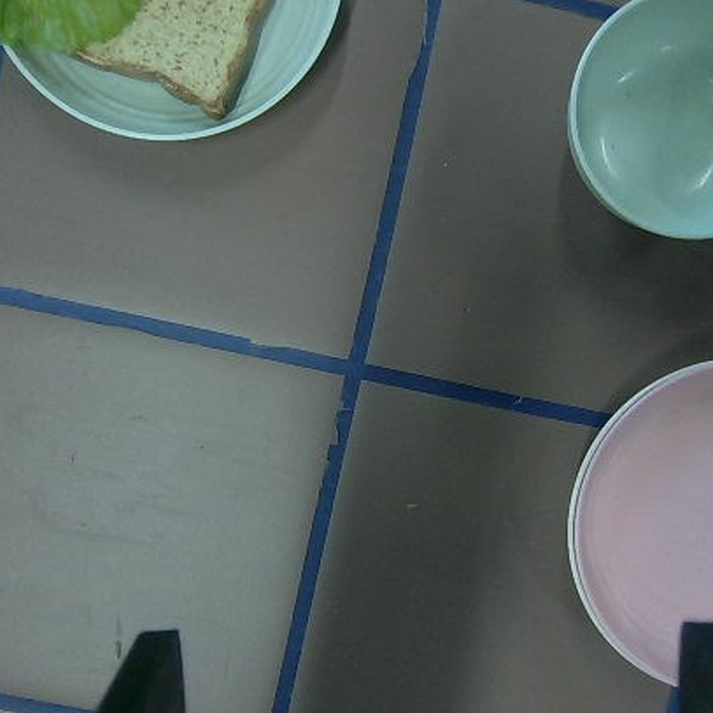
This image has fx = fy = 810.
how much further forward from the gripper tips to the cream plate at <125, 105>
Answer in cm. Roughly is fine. 32
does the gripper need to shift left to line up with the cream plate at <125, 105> Yes
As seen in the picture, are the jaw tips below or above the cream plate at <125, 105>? Below
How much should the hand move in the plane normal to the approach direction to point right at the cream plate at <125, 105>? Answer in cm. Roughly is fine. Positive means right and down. (-15, -17)
